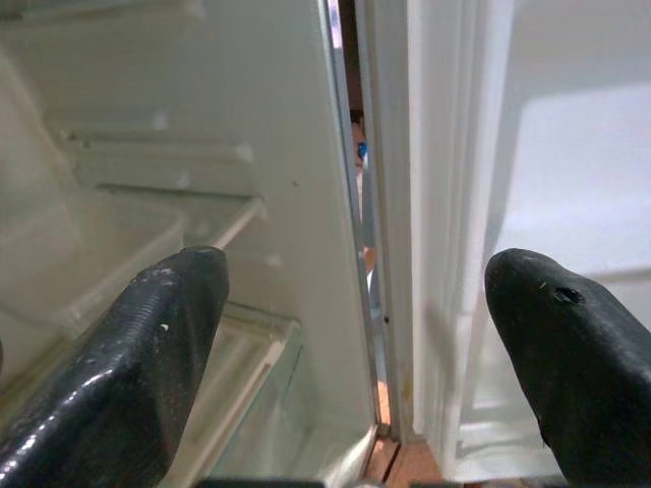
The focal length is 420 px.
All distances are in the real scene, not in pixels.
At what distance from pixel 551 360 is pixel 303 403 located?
23.03 inches

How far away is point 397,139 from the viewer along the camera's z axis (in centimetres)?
30.9

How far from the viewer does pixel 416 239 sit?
1.169ft

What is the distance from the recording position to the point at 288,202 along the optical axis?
39.7cm

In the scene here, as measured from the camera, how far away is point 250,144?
0.368m

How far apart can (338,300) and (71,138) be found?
0.341 m

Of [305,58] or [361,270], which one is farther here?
[361,270]

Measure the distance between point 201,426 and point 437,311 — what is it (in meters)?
0.258

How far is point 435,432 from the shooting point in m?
0.486

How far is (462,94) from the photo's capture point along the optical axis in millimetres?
227

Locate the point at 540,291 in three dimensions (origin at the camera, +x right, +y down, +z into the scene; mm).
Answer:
(40, 9, 78)

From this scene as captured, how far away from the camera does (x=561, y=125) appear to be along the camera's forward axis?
1.040ft

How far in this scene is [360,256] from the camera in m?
0.421

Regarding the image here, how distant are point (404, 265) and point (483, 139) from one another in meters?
0.178

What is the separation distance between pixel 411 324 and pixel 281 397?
21.2 centimetres

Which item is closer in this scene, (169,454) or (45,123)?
(169,454)

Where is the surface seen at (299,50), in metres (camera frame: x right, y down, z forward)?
(-0.022, -0.144, 0.300)

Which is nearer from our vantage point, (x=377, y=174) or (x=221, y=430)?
(x=377, y=174)

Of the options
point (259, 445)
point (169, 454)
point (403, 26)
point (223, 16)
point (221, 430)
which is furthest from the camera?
point (259, 445)

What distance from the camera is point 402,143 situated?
308mm

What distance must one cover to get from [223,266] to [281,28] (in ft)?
0.838

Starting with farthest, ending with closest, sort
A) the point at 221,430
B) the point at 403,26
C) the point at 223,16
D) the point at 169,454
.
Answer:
the point at 221,430, the point at 223,16, the point at 403,26, the point at 169,454

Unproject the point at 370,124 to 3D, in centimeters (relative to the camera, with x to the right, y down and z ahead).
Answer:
(3.3, -9.4, 31.9)
